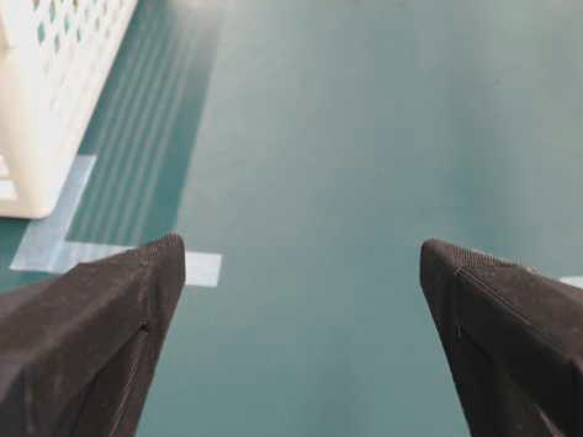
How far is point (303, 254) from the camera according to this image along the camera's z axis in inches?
13.54

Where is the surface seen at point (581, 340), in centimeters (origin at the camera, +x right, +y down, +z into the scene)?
(3.6, 1.5, 9.8)

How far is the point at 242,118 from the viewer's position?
1.335ft

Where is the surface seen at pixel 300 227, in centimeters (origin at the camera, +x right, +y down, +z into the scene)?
(0.4, 0.4, 35.5)

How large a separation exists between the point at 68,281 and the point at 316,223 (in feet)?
0.758

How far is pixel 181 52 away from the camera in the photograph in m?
0.445

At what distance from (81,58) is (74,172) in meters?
0.054

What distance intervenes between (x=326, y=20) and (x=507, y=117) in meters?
0.128

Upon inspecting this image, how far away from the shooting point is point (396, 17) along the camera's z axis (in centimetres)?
47.9

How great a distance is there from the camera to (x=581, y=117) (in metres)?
0.418

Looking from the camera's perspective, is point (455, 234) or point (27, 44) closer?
point (27, 44)

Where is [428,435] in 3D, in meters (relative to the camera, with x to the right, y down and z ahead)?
(0.050, 0.079, 0.286)

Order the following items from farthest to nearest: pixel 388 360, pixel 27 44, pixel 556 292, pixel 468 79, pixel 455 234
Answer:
pixel 468 79, pixel 455 234, pixel 388 360, pixel 27 44, pixel 556 292

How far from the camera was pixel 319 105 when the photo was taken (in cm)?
41.7

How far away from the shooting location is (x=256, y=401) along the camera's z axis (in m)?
0.293

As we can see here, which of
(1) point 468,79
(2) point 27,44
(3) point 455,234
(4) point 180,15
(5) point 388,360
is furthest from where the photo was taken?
(4) point 180,15

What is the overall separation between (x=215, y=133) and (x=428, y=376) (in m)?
0.168

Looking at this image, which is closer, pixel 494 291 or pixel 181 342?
pixel 494 291

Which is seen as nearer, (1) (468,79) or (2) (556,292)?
(2) (556,292)

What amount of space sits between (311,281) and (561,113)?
0.180 metres

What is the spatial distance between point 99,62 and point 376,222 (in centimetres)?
16.4

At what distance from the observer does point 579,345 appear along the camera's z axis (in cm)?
9.7

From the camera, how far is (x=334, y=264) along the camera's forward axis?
341 millimetres
